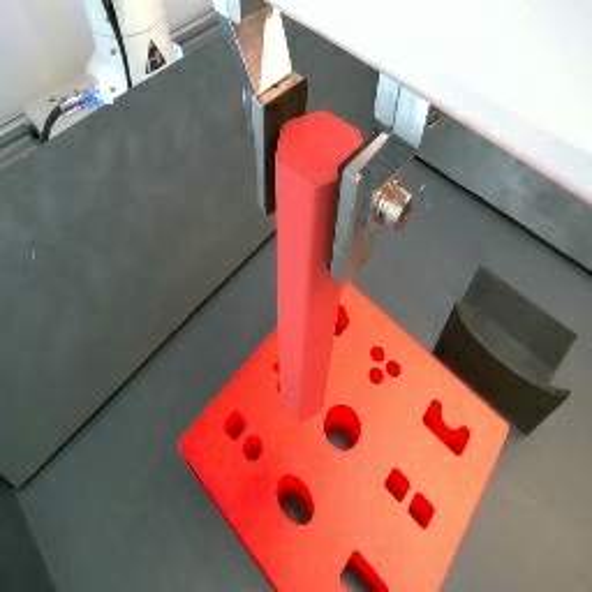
Prompt: How far is the red block at (350, 463) from where the picture was taken?
Response: The red block at (350, 463) sits 333 mm from the camera.

Prompt: The point at (542, 70) is less than 100 mm from camera, true?
Response: Yes.

Prompt: Which is closer: the point at (19, 213), the point at (394, 560)?
Response: Between the point at (394, 560) and the point at (19, 213), the nearer to the camera turns out to be the point at (394, 560).

Prompt: Along the viewing direction, how far away is the point at (31, 366)?
Response: The range from the camera to the point at (31, 366) is 366 mm.

Prompt: Can you tell me whether the point at (267, 502) or the point at (109, 95) is closer to the camera?
Response: Out of the point at (267, 502) and the point at (109, 95), closest to the camera is the point at (267, 502).

Prompt: How far are the red block at (350, 463) and the point at (109, 95) from each other?
Response: The distance from the red block at (350, 463) to the point at (109, 95) is 532 mm.

Prompt: the depth at the point at (24, 320)?
Response: In camera coordinates, the point at (24, 320) has a depth of 365 mm.

Prompt: distance the point at (267, 502) and the point at (24, 320)
Response: The straight-line distance between the point at (267, 502) and the point at (24, 320) is 281 mm.

